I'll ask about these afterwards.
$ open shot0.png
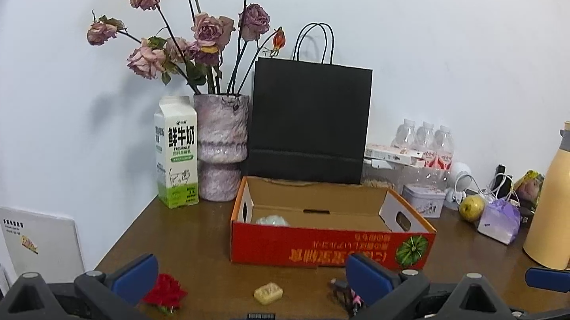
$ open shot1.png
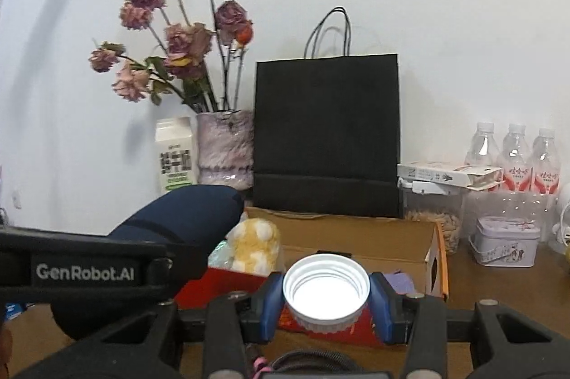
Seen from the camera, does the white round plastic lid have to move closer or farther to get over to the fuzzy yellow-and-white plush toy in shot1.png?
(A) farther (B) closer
(A) farther
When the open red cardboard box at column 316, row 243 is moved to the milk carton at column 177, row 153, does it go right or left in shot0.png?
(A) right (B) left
(B) left
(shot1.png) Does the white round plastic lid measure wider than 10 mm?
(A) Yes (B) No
(A) Yes
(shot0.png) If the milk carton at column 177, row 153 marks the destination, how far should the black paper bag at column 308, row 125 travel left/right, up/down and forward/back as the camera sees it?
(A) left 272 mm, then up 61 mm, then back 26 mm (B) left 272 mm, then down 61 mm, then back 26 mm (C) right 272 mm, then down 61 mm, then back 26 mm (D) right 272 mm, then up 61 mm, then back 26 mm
(B) left 272 mm, then down 61 mm, then back 26 mm
